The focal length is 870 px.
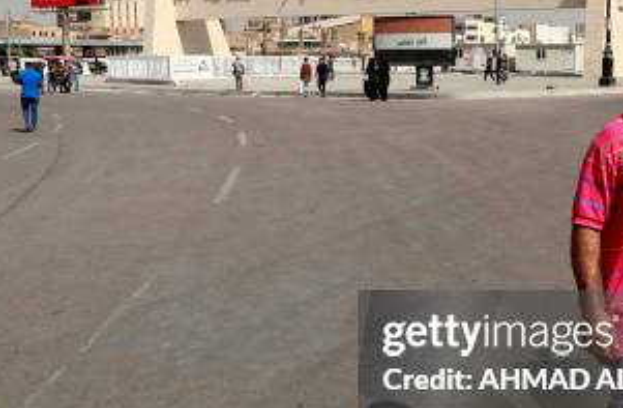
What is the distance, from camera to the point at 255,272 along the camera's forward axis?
6.72 meters

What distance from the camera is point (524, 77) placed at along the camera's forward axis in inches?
2361

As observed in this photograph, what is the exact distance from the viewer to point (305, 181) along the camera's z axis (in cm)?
1147

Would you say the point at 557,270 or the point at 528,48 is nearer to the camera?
the point at 557,270

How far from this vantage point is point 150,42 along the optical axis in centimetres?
6774

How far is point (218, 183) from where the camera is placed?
11.4 m

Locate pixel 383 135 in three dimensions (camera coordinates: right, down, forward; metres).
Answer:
(1.45, -1.38, 17.72)

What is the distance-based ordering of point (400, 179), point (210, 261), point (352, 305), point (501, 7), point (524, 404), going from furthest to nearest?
point (501, 7)
point (400, 179)
point (210, 261)
point (352, 305)
point (524, 404)

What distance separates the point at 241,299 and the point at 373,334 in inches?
44.2

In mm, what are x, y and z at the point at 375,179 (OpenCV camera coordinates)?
(838, -327, 11574)

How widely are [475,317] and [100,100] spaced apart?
31.5 meters

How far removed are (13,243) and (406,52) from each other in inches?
1215

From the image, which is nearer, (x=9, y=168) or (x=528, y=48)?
(x=9, y=168)

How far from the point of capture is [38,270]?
6778 mm

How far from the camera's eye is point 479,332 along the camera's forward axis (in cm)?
483

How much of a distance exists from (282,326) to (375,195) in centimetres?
496

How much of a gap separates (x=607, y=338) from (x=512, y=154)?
38.9ft

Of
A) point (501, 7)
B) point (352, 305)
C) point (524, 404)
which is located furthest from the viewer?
point (501, 7)

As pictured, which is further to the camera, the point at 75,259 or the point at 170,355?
the point at 75,259

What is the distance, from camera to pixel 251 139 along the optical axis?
17.1 m

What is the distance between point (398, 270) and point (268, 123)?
14.9 m

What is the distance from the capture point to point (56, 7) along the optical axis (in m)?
66.3

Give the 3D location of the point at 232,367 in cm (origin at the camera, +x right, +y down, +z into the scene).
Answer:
(-43, 90, 474)
